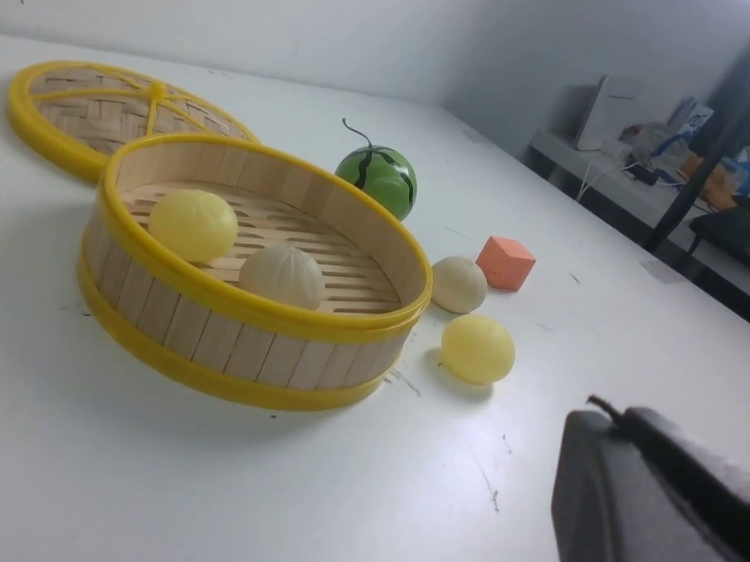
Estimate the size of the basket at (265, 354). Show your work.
Physical span ~ 19.7 cm
Edge pixels: (95, 209), (403, 341)
Apparent span = sqrt((403 - 95)**2 + (341 - 209)**2) = 335 px
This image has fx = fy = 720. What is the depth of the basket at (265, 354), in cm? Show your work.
Depth = focal length * physical span / apparent span = 720 * 19.7 / 335 = 42.3 cm
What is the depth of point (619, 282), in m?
0.823
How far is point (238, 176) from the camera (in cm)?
56.2
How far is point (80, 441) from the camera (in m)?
0.345
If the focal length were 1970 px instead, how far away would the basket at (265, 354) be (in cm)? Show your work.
Depth = focal length * physical span / apparent span = 1970 * 19.7 / 335 = 115.8 cm
